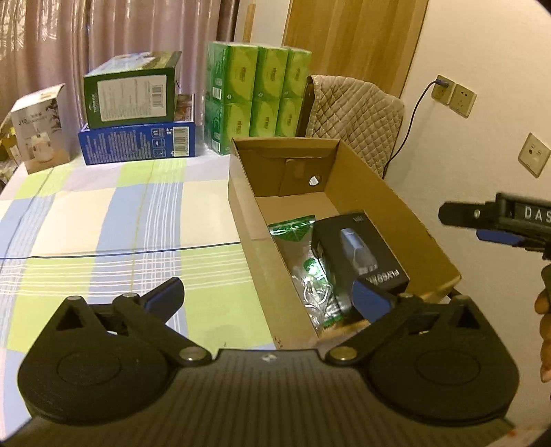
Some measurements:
Depth comparison between the spot at pixel (359, 286) and the cardboard box at (396, 206): which is farther?
Answer: The cardboard box at (396, 206).
quick q: the black shaver box at (360, 252) under 700 millimetres from the cam? True or false?
Answer: True.
Need depth of the spot at pixel (370, 40) from the camera. Answer in millimeters.
Answer: Around 638 millimetres.
Tell me the distance between the camera and the spot at pixel (399, 69). Answer in millimeters.
Answer: Around 733 millimetres.
In this photo, does the spot at pixel (222, 121) lie less than 1000 millimetres from the point the shot was taken from? True or false?
Answer: True.
Tell me the distance between the camera and the spot at pixel (395, 34). Answer in millimeters.
Answer: Around 629 millimetres.
In terms of distance to the camera, which is greater: the spot at pixel (396, 120) or the spot at pixel (199, 264)?
Answer: The spot at pixel (396, 120).
